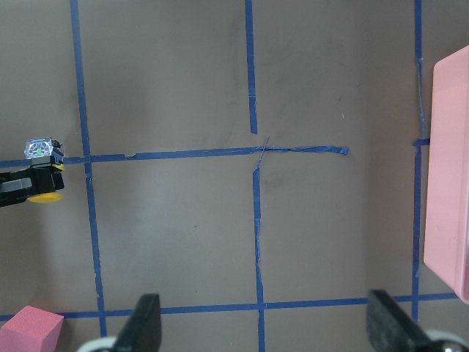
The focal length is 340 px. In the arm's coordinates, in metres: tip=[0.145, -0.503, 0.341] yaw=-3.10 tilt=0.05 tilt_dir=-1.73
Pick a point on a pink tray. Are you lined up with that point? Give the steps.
Pink tray: at (445, 256)
Spot straight below the gripper: (244, 204)
Gap right in the image ≈ 0.263 m
Gap up in the image ≈ -0.068 m
Image right, in the arm's axes = (cos(yaw), sin(yaw)) = (cos(-3.10), sin(-3.10)) = (-0.999, -0.042)
Image up, in the arm's axes = (-sin(yaw), cos(yaw)) = (0.042, -0.999)
Move = gap right · image right + gap up · image up = 0.263 · (-0.999, -0.042) + (-0.068) · (0.042, -0.999) = (-0.266, 0.057) m
Goal = tip + move = (0.145, -0.503) + (-0.266, 0.057) = (-0.121, -0.446) m
Length of the move = √((-0.266)² + 0.057²) = 0.272 m
Lined up (within 0.02 m)? 0.272 ≥ 0.02, so no
